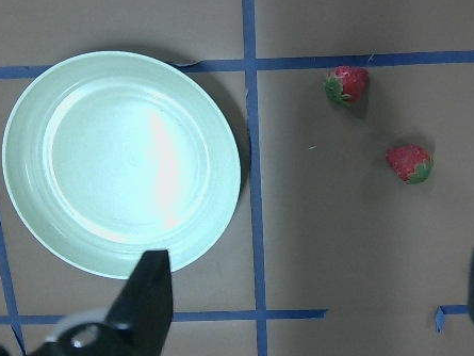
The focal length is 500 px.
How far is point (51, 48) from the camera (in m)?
0.409
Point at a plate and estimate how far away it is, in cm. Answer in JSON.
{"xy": [121, 158], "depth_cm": 42.8}
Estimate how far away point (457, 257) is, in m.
0.451
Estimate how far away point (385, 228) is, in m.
0.445
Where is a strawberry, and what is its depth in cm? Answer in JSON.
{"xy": [346, 83], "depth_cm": 38.3}
